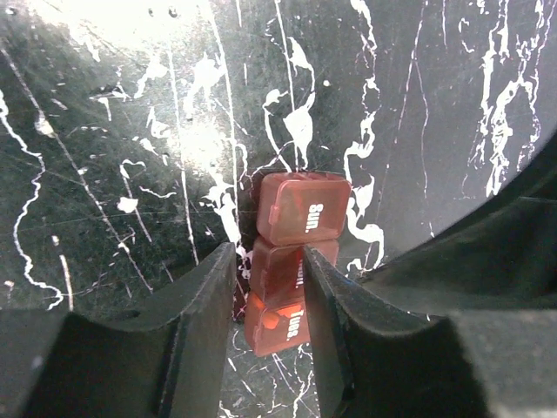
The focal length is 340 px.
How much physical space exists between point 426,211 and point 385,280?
91mm

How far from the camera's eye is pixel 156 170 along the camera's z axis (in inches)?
5.02

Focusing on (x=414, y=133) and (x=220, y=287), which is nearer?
(x=220, y=287)

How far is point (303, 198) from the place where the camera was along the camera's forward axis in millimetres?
139

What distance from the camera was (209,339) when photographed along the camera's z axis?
92 millimetres

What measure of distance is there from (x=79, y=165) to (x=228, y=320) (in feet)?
0.256

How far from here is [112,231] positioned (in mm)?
127

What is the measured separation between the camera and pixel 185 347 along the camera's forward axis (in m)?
0.067

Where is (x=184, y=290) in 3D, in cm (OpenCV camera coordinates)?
(-2.4, 2.1, 9.3)

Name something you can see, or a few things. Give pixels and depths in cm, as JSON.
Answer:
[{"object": "pill", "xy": [271, 318], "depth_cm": 15.4}]

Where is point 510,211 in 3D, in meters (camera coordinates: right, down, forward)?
(0.094, 0.000, 0.133)

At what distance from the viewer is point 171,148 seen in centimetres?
12.8

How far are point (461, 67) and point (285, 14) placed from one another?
0.125 m

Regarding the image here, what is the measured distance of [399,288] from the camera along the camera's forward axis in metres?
0.160

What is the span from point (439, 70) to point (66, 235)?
0.201 metres

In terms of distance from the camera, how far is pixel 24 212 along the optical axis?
11.0 centimetres

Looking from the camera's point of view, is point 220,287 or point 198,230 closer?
point 220,287

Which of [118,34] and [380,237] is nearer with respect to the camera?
[118,34]
